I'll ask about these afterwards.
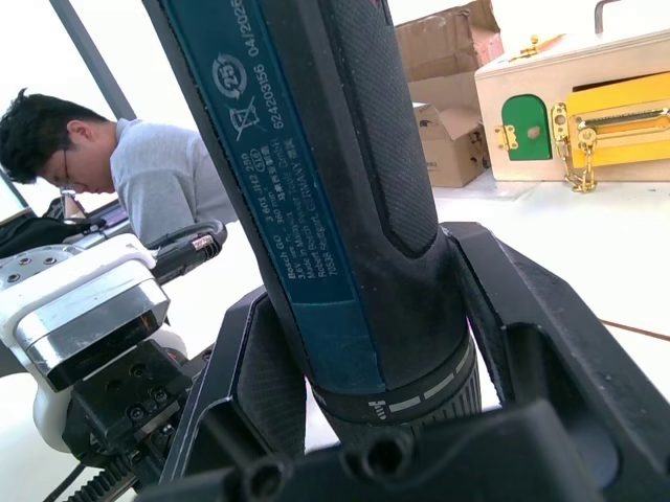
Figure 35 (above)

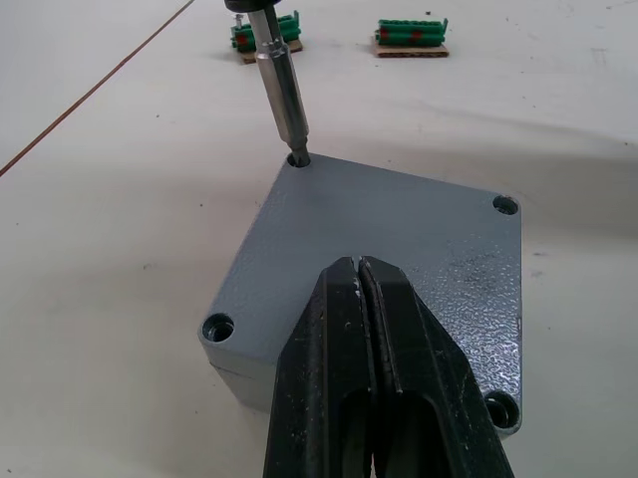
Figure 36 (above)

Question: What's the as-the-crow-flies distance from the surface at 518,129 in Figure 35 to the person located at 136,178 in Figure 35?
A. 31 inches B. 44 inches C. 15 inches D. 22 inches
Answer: A

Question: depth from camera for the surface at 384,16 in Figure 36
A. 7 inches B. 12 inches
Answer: B

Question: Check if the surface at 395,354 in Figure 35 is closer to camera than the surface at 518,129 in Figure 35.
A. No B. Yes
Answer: B

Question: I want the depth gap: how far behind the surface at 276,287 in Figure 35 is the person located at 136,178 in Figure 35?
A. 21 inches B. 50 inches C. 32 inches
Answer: C

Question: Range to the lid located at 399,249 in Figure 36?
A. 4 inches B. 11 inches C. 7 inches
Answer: A

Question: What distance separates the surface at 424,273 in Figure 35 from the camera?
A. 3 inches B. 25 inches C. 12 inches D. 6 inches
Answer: A

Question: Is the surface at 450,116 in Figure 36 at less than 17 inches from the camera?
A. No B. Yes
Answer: B

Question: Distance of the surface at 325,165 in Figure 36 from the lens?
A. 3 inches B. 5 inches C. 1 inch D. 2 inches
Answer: B

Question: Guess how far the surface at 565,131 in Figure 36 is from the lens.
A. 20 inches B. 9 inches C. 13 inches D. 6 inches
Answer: B

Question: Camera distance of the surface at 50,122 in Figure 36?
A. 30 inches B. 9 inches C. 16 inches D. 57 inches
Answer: B

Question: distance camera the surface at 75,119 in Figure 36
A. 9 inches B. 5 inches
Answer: A

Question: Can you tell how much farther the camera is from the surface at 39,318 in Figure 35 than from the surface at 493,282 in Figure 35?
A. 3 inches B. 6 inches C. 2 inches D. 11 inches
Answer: C

